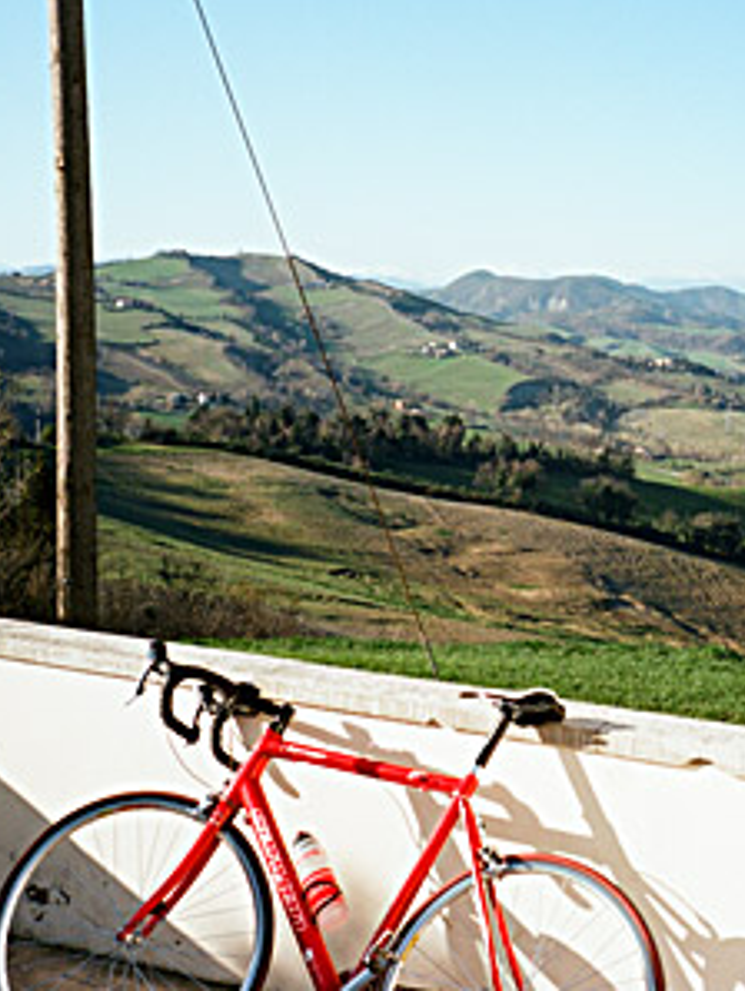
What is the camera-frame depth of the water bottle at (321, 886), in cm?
256.8
